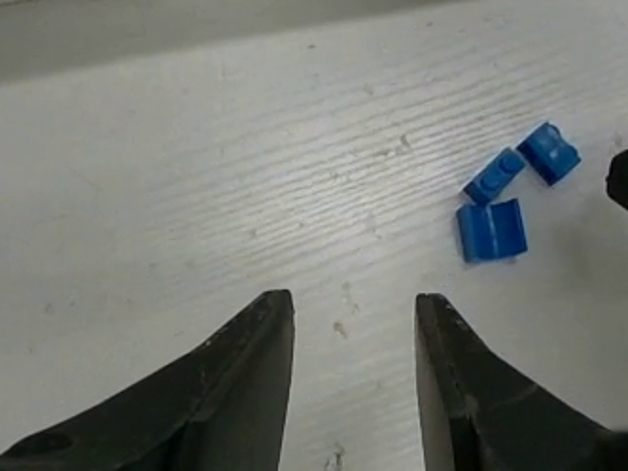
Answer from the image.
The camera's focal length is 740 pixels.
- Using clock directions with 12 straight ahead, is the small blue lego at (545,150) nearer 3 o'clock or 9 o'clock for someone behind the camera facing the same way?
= 3 o'clock
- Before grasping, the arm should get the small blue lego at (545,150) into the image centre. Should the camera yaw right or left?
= right
